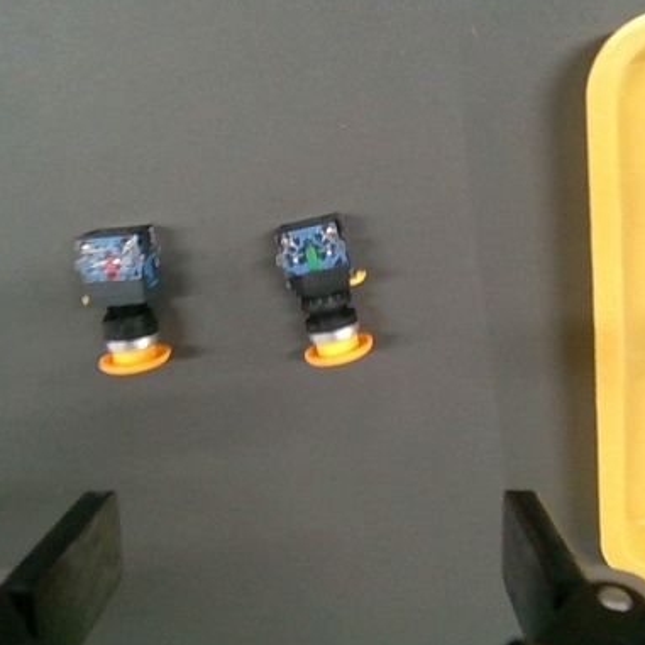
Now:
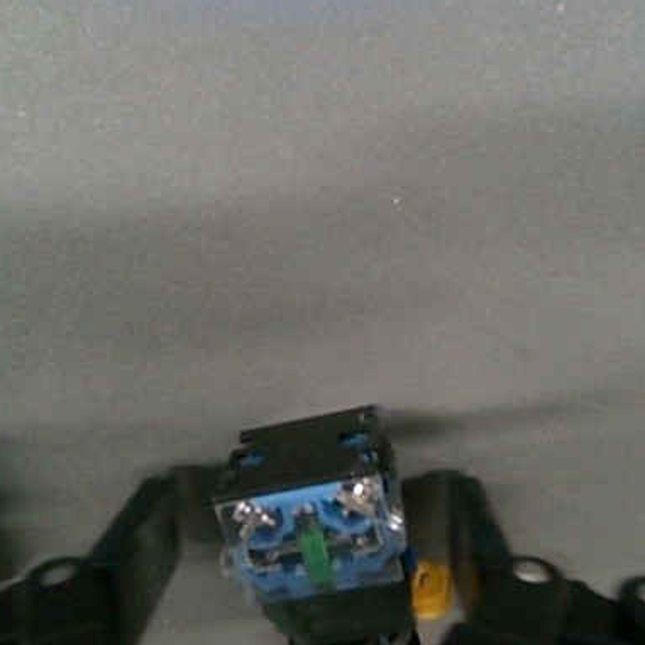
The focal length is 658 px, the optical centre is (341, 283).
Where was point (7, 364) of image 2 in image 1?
[183, 193]
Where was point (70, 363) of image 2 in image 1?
[208, 192]
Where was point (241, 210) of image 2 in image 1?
[279, 127]
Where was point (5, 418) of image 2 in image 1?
[180, 217]
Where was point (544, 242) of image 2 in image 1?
[399, 140]
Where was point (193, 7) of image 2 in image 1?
[262, 49]
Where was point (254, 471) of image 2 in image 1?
[284, 229]
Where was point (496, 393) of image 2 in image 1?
[384, 205]
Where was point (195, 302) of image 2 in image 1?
[260, 165]
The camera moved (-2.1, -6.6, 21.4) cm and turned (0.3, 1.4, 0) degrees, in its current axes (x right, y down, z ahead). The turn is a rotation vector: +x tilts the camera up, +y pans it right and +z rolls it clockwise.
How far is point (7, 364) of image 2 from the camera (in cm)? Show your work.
Match in image 1: (183, 193)
Lens distortion: small
Without the rotation = (183, 193) rotated by (-0.3, -1.4, 0) degrees = (166, 196)
Disparity in y = 196 - 364 = -168 px
Pixels from centre = 196 - 283 = -87 px
Depth = (focal length · move down - pixels from centre · move ahead) / disparity = (658 · (-6.6) - (-87) · 21.4) / (-168) = (-4342.8 - (-1861.8)) / (-168) = -2481 / (-168) = 14.8 cm
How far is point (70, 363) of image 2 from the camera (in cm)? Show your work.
Match in image 1: (208, 192)
Lens distortion: small
Without the rotation = (208, 192) rotated by (-0.3, -1.4, 0) degrees = (191, 195)
Disparity in y = 195 - 363 = -168 px
Pixels from centre = 195 - 283 = -88 px
Depth = (focal length · move down - pixels from centre · move ahead) / disparity = (658 · (-6.6) - (-88) · 21.4) / (-168) = (-4342.8 - (-1883.2)) / (-168) = -2459.6 / (-168) = 14.6 cm
